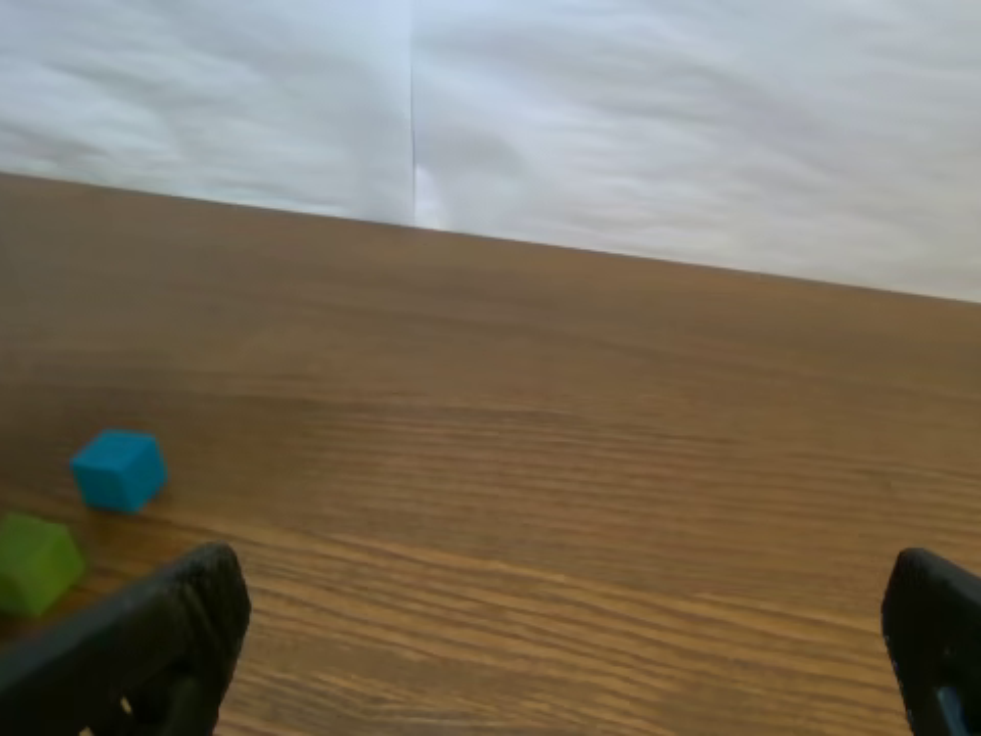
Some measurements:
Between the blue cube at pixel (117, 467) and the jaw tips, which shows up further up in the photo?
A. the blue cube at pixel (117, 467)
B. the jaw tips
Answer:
A
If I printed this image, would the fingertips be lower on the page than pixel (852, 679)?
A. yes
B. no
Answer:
B
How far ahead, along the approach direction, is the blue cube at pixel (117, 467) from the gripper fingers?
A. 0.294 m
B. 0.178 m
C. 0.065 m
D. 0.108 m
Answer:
B
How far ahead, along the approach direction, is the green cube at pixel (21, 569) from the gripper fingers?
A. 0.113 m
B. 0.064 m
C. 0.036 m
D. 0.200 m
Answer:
A
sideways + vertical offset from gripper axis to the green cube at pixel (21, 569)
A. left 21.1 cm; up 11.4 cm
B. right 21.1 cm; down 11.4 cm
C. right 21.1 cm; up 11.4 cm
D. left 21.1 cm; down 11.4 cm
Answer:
D
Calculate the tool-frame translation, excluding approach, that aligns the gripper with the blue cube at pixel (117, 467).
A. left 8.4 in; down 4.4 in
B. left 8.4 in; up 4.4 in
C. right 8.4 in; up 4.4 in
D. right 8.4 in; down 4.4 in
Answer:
A
